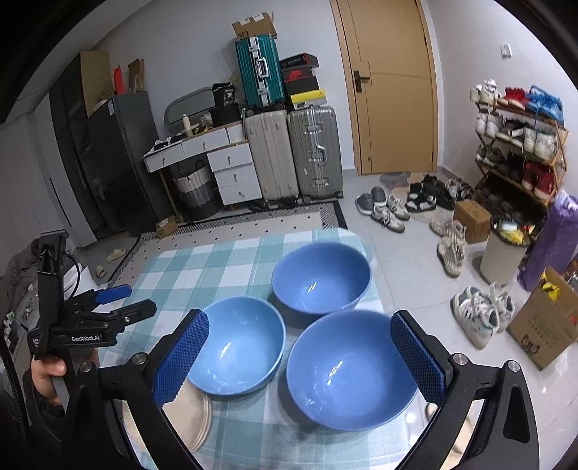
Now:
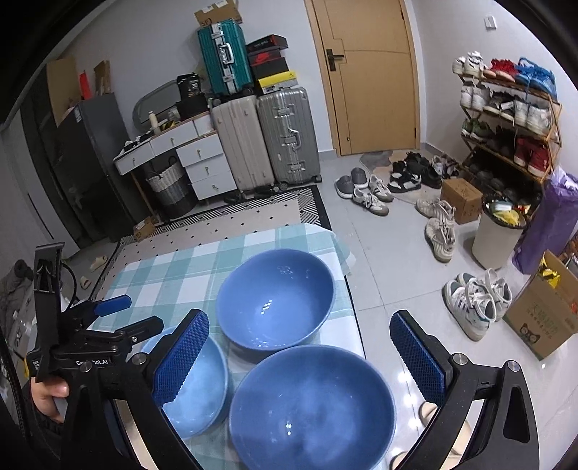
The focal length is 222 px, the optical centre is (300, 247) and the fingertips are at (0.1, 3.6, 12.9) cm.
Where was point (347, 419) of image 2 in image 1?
[375, 375]
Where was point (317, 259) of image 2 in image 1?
[356, 251]
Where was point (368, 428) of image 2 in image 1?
[394, 385]
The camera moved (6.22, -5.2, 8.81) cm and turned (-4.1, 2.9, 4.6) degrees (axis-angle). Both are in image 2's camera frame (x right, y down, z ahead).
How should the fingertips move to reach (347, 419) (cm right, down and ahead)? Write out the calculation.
Same point in image 1: (375, 375)
Lens distortion: too large to triangulate
Depth by eye ≈ 22.0 cm
Right of the camera ≈ 6.2 cm
Down from the camera ≈ 22.4 cm
From the fingertips = (right, down, depth) - fingertips = (6.2, 22.4, 22.0) - (0.1, 3.6, 12.9) = (6.1, 18.8, 9.1) cm
Between the fingers? no
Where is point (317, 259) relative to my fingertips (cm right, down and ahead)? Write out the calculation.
Same point in image 1: (356, 251)
Lens distortion: small
With the camera's turn undone = (356, 251) rotated by (4.1, -2.9, -4.6) degrees = (344, 231)
Parallax in y = 231 - 259 = -28 px
Pixels from centre = 231 - 247 = -16 px
Depth = (focal length · move down - pixels from centre · move ahead) / parallax = (222 · (-5.2) - (-16) · 8.81) / (-28) = (-1154.4 - (-140.96)) / (-28) = -1013.44 / (-28) = 36.2 cm
Right of the camera = (x - centre x) · depth / focal length = (317 - 300) · 36.2 / 222 = 2.8 cm
Down from the camera = (y - centre y) · depth / focal length = (259 - 247) · 36.2 / 222 = 2.0 cm
From the fingertips = (right, down, depth) - fingertips = (2.8, 2.0, 36.2) - (0.1, 3.6, 12.9) = (2.7, -1.6, 23.3) cm
Between the fingers? no
